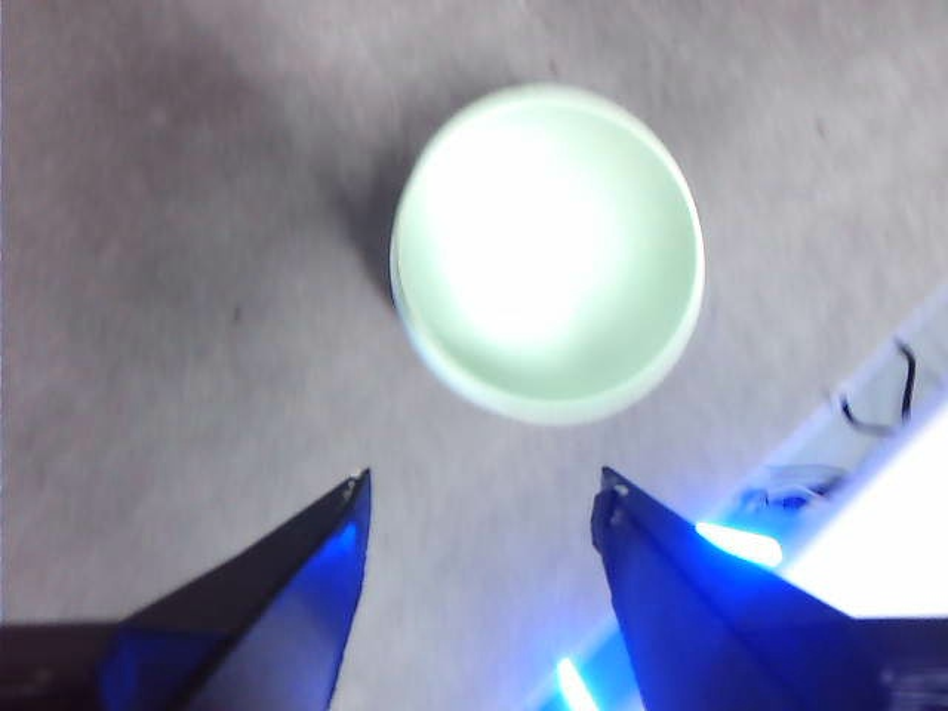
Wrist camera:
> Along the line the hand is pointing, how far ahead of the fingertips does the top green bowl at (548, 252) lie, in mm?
254 mm
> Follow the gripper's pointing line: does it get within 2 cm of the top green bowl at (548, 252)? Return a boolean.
false
